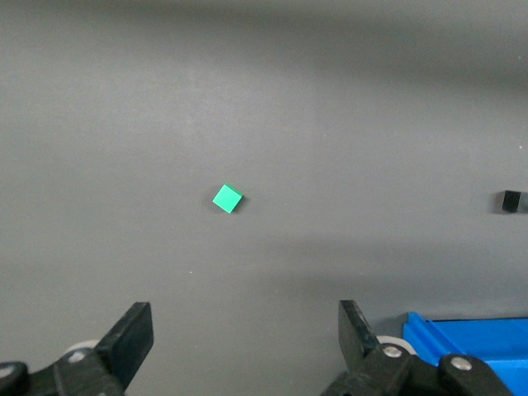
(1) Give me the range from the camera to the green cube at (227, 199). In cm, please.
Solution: About 55.1 cm from the camera.
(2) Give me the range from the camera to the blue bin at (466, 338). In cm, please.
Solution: About 53.4 cm from the camera.
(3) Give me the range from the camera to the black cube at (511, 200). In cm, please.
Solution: About 56.8 cm from the camera.
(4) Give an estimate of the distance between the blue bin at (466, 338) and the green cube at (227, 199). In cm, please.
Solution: That's roughly 46.8 cm.
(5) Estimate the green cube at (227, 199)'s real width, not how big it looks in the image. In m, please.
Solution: Approximately 0.038 m.
